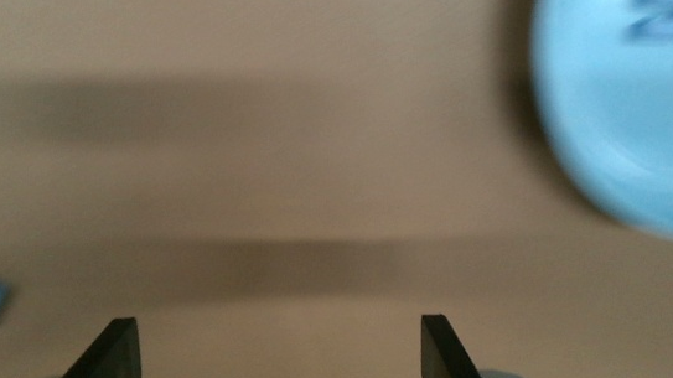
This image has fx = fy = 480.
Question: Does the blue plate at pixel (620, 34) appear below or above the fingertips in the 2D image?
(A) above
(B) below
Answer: (A)

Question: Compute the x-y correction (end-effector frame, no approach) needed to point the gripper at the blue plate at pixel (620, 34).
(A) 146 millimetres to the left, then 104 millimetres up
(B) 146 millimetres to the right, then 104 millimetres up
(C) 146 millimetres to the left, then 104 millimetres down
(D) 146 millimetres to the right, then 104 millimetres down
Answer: (B)

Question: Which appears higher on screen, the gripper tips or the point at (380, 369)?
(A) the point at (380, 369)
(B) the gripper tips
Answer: (B)

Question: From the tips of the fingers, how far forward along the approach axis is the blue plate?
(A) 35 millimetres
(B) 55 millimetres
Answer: (B)

